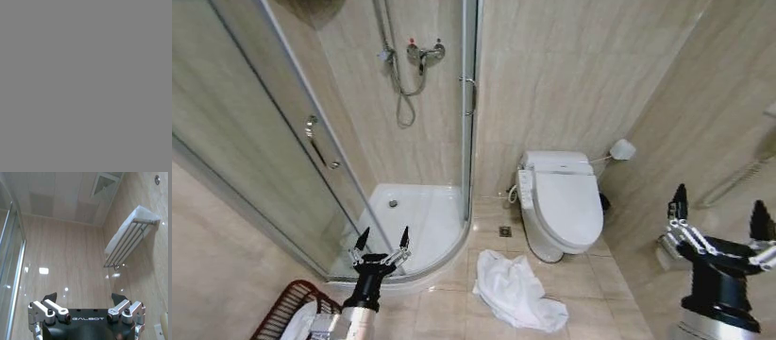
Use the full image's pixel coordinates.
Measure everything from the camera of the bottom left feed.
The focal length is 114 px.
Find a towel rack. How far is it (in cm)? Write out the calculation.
Location: (128, 239)
Edge pixels: (105, 267), (146, 219)
Apparent span = sqrt((146 - 105)^2 + (267 - 219)^2) = 63 px
True span: about 55.8 cm
Depth = focal length * true span / apparent span = 114 * 55.8 / 63 = 101.0 cm
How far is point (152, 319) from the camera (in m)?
0.833
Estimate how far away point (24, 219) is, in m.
1.547
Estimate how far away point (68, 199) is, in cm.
148.9
